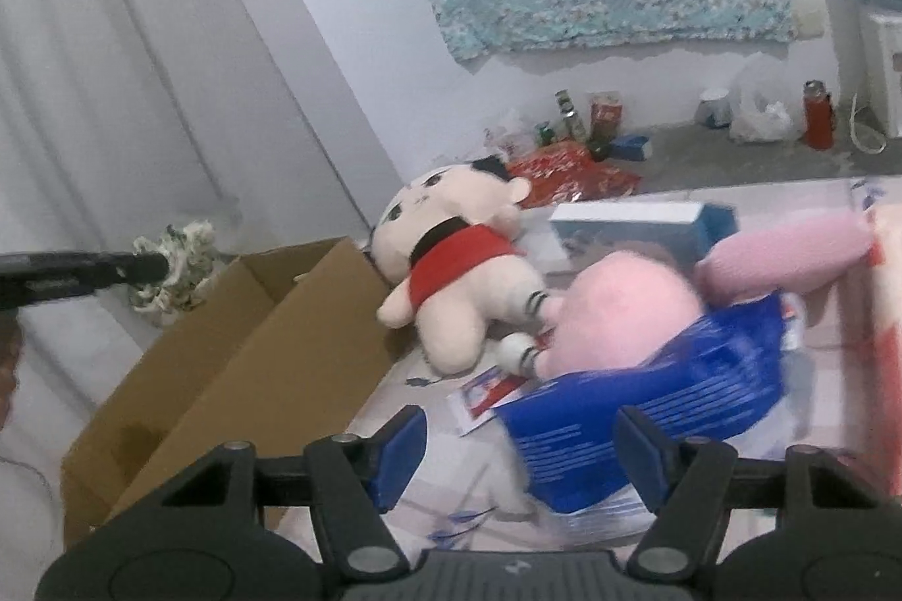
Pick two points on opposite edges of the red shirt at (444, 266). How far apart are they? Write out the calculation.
Actual size ≈ 8.8 cm
Edges: (408, 286), (501, 235)
Apparent size = √((501 − 408)² + (286 − 235)²) = 106 px
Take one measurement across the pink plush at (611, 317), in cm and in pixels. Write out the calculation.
Actual size ≈ 10.6 cm
Edges: (540, 375), (674, 268)
Apparent size = √((674 − 540)² + (375 − 268)²) = 171 px
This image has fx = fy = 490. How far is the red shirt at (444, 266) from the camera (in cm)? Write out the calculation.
Distance = focal length × actual size ÷ apparent size = 490 × 8.8 ÷ 106 = 40.7 cm
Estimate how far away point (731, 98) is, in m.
1.436
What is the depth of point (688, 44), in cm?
140.1
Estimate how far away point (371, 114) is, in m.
1.543
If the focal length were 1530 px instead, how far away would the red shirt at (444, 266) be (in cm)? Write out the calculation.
Distance = focal length × actual size ÷ apparent size = 1530 × 8.8 ÷ 106 = 127.0 cm
